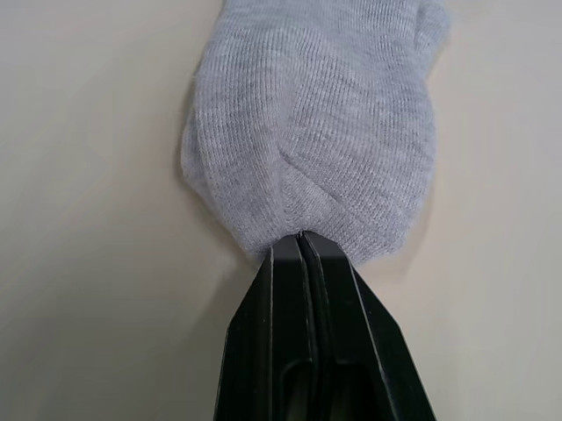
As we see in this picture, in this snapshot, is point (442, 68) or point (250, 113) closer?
point (250, 113)

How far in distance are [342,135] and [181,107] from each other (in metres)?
0.05

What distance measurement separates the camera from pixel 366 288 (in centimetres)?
6.9

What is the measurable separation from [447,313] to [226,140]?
0.08 meters

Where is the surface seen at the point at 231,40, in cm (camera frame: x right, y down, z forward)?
(-1.6, -5.3, 10.7)

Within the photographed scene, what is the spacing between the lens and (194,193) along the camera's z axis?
105mm

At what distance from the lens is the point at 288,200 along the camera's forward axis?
9.4 cm

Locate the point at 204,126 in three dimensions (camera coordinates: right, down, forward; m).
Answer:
(-0.022, -0.023, 0.096)

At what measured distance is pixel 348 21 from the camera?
4.95 inches

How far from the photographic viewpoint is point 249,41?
0.11m

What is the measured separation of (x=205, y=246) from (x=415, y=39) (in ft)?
0.37

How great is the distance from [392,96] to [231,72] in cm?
5.3

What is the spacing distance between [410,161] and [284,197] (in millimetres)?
42

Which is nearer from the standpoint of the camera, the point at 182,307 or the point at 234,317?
the point at 234,317

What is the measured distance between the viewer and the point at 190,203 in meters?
0.10

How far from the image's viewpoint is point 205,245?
3.94 inches

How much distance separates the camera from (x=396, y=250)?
10.3 cm

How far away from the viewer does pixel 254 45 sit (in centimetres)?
10.4

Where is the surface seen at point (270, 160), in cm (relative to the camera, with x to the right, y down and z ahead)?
(-0.3, -1.3, 9.3)

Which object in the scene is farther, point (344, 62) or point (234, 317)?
point (344, 62)

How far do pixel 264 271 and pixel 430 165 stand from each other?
0.221ft

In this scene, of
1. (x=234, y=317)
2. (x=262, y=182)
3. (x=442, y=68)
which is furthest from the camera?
(x=442, y=68)

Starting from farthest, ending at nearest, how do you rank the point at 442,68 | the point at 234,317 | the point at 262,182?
the point at 442,68
the point at 262,182
the point at 234,317
